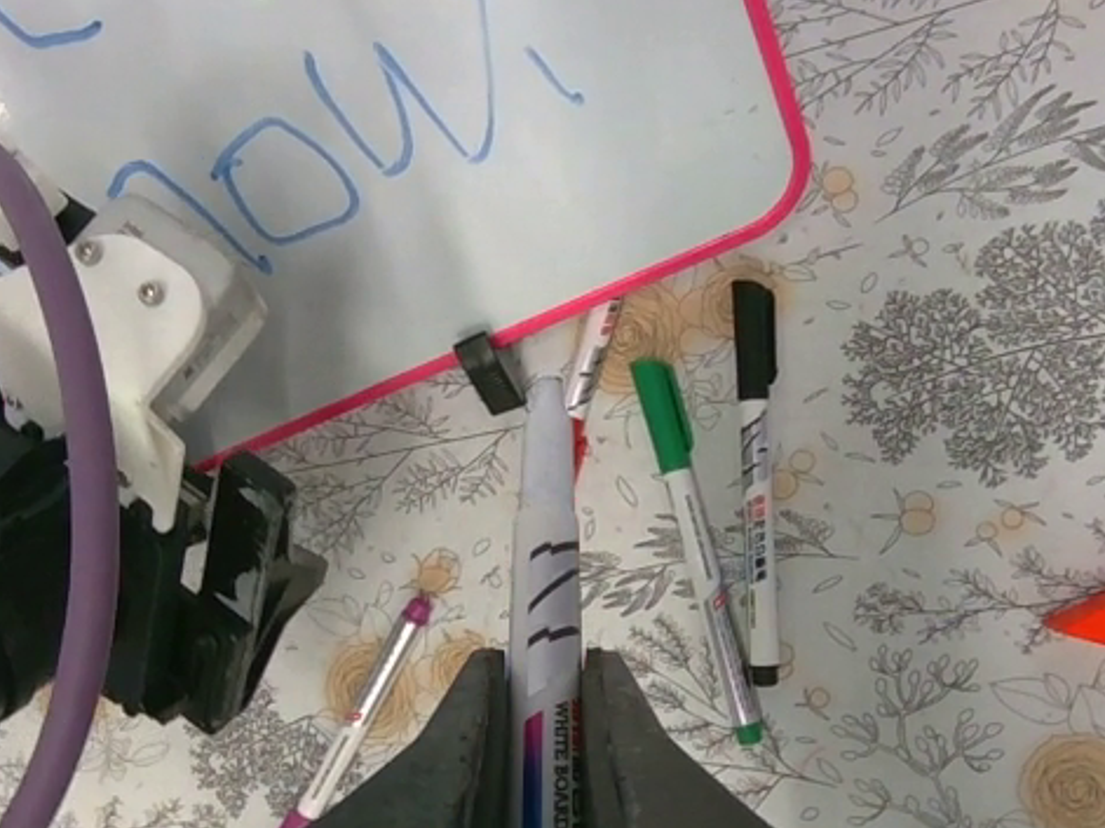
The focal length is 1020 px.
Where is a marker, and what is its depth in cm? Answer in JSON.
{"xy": [662, 404], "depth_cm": 36.2}
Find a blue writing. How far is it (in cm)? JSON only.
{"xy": [83, 31], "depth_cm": 28.6}
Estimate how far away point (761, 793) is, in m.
0.365
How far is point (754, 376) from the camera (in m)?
0.353
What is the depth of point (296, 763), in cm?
41.8
